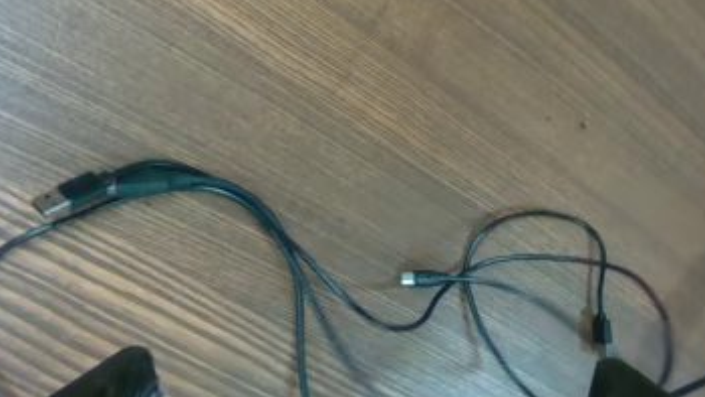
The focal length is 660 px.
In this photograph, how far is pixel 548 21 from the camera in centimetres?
44.8

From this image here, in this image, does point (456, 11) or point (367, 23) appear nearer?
point (367, 23)

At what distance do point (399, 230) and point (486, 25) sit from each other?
5.90 inches

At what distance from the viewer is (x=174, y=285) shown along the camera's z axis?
1.118ft

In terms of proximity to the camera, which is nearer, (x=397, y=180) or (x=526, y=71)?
(x=397, y=180)

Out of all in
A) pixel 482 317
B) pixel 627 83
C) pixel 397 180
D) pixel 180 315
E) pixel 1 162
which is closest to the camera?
pixel 1 162

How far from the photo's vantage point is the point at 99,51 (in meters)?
0.325

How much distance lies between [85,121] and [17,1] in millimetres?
64

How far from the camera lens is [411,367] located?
40.0cm

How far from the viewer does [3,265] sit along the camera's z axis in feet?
1.012

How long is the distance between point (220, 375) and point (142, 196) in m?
0.102

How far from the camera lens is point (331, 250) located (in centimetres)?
37.8

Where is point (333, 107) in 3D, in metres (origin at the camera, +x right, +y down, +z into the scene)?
(-0.011, -0.053, 0.378)

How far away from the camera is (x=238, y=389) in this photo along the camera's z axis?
0.355 m

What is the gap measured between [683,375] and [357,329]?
0.288 meters

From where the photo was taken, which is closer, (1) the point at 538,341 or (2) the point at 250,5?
(2) the point at 250,5

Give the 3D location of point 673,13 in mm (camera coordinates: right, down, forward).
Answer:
(258, -149, 504)

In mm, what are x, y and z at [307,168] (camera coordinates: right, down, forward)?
(-25, -17, 372)

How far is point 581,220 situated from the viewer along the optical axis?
1.506 feet

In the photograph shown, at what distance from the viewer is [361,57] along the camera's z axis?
1.266 ft

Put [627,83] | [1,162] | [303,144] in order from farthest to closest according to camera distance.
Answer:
[627,83]
[303,144]
[1,162]

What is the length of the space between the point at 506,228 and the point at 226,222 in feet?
0.611

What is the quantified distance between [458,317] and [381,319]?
0.054 metres
